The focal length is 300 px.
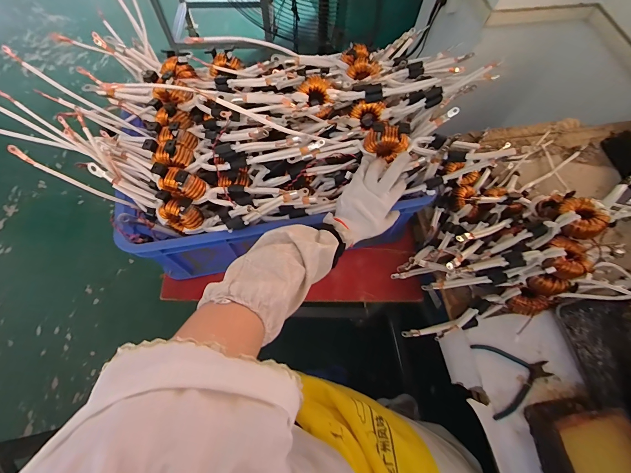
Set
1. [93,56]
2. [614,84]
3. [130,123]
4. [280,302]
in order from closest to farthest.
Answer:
[280,302] → [130,123] → [614,84] → [93,56]

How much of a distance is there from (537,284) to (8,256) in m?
2.216

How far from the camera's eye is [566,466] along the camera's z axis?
0.454m

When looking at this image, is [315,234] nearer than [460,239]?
Yes

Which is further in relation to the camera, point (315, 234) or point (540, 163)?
point (540, 163)

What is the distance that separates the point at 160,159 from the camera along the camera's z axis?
52.8 cm

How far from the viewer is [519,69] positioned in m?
1.242

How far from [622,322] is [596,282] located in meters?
0.086

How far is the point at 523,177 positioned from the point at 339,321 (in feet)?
4.006

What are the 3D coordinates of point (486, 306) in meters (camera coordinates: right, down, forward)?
(0.343, 0.140, 0.597)

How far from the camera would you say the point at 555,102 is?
3.743 feet

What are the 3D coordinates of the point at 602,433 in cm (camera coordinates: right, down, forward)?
(48.9, 33.6, 50.6)

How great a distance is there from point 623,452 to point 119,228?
2.980ft

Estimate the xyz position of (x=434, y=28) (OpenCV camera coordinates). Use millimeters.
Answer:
(518, -909, 1299)

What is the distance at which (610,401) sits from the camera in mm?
550

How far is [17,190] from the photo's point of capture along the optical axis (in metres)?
1.634

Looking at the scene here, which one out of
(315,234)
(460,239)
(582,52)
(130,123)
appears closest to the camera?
(315,234)

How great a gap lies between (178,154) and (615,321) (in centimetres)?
92.5

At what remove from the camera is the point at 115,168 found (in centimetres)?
55.1

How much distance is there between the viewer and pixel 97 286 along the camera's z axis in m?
1.430

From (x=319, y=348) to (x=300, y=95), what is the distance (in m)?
1.577

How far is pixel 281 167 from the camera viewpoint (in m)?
0.582
